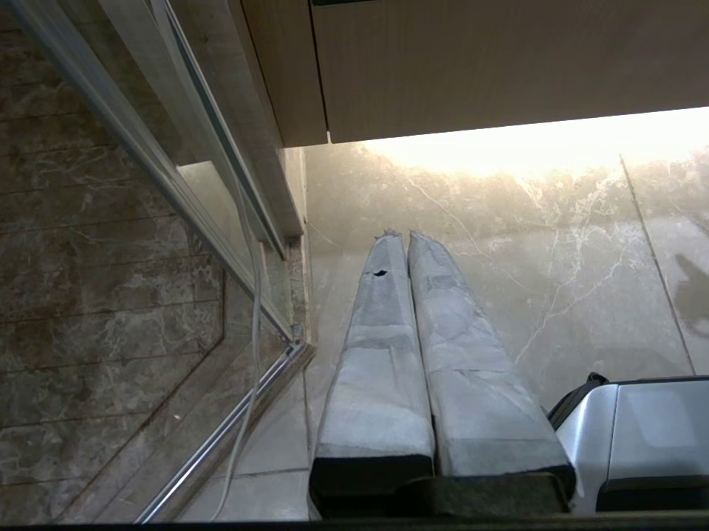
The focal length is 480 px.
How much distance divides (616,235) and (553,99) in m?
0.316

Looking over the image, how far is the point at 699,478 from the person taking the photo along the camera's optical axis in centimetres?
43.5

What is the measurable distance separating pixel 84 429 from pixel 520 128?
0.861 meters

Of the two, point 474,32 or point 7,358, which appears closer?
point 474,32

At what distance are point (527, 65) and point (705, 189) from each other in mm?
510

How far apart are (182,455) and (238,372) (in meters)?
0.132

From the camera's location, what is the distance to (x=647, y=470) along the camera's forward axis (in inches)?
17.27

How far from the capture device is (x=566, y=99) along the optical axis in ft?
1.926

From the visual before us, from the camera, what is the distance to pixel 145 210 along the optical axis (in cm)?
80.7

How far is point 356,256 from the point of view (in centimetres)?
78.7

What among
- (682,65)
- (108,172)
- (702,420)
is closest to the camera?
(702,420)

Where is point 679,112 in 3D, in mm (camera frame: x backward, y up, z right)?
(-835, 272, 574)

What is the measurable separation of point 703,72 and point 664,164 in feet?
0.970

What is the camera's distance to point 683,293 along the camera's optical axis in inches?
29.27

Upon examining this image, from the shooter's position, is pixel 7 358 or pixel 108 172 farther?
pixel 108 172

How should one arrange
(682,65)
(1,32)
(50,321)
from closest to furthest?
(682,65), (50,321), (1,32)

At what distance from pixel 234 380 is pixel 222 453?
10.0 cm

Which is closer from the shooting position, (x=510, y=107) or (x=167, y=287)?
(x=510, y=107)

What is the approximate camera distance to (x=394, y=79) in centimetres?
52.5

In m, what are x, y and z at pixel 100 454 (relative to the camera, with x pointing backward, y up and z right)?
(-0.654, -0.265, -0.357)

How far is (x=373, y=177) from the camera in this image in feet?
2.757

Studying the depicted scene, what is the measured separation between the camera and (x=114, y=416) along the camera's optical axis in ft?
2.206

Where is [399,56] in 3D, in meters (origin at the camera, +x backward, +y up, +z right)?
(-0.495, 0.217, 0.044)
